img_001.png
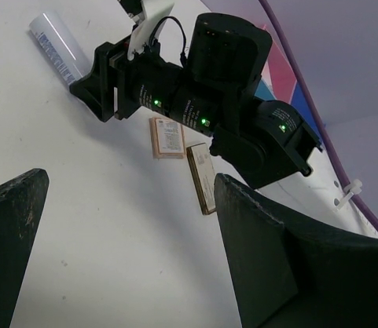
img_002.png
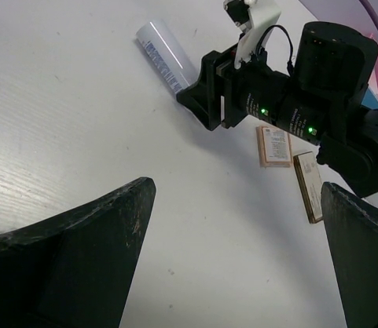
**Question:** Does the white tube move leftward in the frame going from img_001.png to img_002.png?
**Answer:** no

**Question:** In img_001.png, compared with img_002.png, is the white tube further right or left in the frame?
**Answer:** left

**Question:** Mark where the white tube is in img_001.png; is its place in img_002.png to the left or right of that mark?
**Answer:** right

